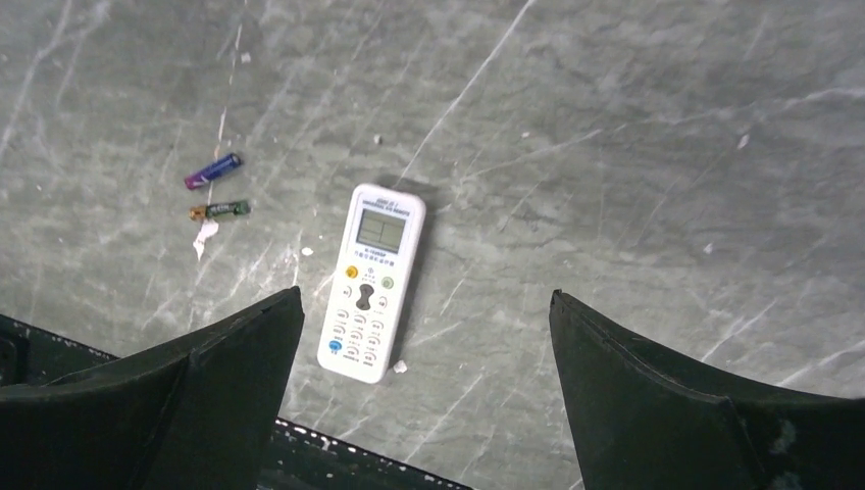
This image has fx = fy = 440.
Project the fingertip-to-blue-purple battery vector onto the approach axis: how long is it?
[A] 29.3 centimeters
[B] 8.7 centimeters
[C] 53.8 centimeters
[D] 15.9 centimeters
D
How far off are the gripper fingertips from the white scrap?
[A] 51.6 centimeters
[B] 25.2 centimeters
B
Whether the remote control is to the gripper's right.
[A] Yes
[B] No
B
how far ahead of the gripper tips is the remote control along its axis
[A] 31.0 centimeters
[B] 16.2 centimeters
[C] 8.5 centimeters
C
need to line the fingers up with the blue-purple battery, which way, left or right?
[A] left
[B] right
A
